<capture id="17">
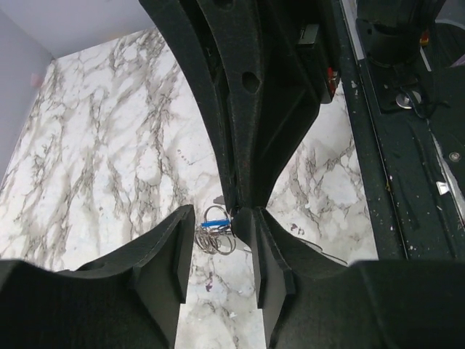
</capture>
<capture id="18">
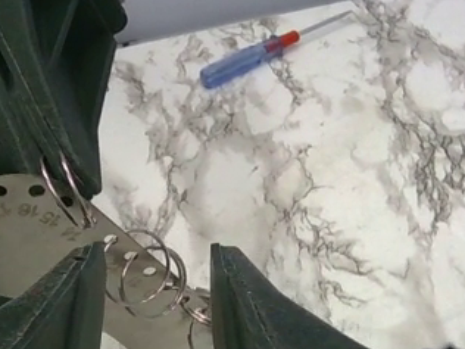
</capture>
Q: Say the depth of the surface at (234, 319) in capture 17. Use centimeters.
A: 34.4 cm
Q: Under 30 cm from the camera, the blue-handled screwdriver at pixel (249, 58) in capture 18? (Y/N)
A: N
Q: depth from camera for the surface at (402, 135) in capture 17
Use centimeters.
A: 37.5 cm
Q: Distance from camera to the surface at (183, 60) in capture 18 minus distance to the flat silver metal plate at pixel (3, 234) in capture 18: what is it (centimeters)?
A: 52.0 cm
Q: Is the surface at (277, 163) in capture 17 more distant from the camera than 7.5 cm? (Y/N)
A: Y
